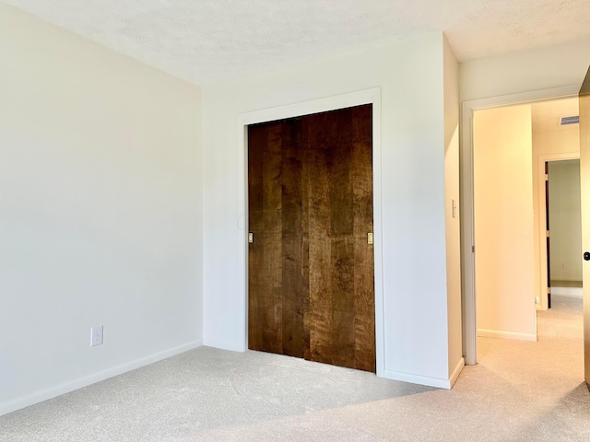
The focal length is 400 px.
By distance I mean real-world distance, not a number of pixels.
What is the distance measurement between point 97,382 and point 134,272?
78 centimetres

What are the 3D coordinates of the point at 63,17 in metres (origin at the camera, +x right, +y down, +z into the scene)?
(-1.40, -1.23, 2.42)

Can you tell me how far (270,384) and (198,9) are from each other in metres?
2.35

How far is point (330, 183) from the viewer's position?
304 centimetres

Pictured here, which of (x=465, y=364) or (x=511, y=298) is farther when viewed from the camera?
(x=511, y=298)

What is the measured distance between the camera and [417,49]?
106 inches

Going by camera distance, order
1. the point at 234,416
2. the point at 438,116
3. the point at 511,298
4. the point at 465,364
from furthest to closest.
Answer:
the point at 511,298, the point at 465,364, the point at 438,116, the point at 234,416

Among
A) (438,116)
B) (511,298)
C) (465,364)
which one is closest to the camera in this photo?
(438,116)

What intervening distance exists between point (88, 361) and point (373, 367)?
6.39ft

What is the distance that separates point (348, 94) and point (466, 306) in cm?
188

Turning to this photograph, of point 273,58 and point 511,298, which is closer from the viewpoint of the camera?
point 273,58

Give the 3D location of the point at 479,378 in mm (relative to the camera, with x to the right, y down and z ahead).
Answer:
(1279, 1088, 2779)

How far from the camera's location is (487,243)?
158 inches

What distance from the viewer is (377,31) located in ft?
8.60

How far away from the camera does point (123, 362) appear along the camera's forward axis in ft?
9.61

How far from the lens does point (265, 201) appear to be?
3.38 meters

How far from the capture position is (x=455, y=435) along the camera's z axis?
197 cm

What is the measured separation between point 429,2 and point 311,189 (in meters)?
1.45

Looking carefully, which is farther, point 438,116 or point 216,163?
point 216,163

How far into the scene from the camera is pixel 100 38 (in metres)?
2.71

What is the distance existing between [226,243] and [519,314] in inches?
111

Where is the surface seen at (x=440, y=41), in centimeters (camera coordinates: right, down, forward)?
(95, -117, 262)

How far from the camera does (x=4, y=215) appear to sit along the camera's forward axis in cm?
226
